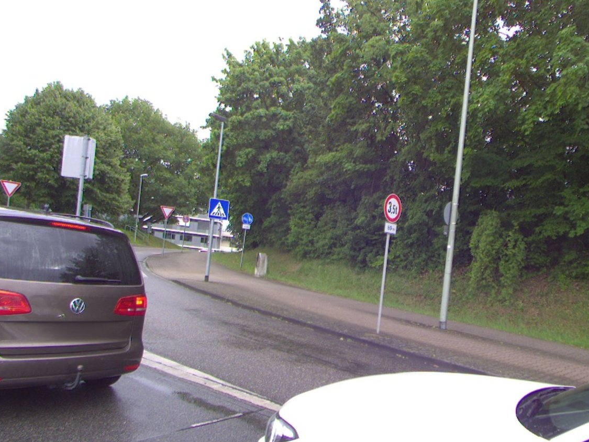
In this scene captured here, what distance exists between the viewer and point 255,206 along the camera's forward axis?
33794 mm

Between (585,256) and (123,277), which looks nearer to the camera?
(123,277)

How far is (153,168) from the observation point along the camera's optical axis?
246 ft

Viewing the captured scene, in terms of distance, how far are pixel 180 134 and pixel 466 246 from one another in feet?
219

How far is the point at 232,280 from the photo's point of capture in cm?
2231

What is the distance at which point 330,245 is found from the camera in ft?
84.3

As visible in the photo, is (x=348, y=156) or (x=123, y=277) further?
(x=348, y=156)

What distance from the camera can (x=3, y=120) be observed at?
55.4 metres

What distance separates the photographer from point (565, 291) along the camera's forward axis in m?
15.6

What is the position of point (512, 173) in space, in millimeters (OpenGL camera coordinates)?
(7780, 1649, -17835)

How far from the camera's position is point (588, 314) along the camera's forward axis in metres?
14.3

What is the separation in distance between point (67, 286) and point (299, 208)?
24854mm

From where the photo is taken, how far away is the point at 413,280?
789 inches

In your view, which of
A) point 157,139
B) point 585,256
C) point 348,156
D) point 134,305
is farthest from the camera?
point 157,139

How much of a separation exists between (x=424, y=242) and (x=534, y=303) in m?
5.53

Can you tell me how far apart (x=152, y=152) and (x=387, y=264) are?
58.0 m

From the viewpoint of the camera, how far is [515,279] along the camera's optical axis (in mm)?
16170

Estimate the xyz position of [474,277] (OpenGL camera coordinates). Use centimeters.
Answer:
(596, -178, -1642)

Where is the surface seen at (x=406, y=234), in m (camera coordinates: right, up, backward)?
(4.47, -0.52, -20.24)

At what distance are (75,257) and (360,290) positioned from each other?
16.9 m

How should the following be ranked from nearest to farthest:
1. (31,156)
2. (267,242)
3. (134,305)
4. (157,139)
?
(134,305)
(267,242)
(31,156)
(157,139)

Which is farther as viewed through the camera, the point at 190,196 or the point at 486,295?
the point at 190,196

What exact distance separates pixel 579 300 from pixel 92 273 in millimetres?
14640
